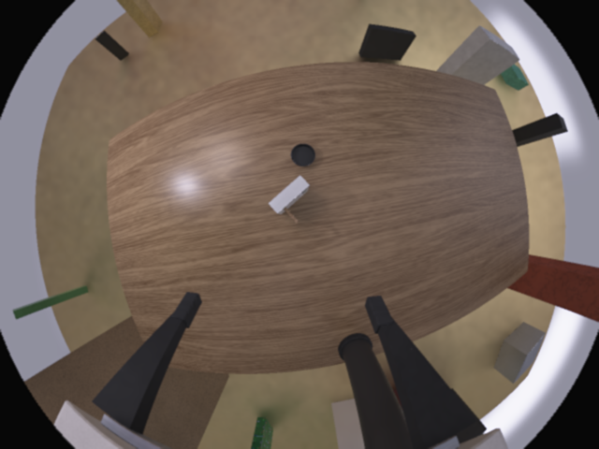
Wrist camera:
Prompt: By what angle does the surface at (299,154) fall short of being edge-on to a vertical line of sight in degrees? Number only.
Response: 89

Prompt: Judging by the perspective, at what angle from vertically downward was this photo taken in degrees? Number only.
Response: 2

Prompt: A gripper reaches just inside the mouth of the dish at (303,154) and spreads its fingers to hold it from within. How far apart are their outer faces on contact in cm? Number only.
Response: 5.1

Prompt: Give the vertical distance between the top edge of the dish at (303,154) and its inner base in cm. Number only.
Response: 1.0

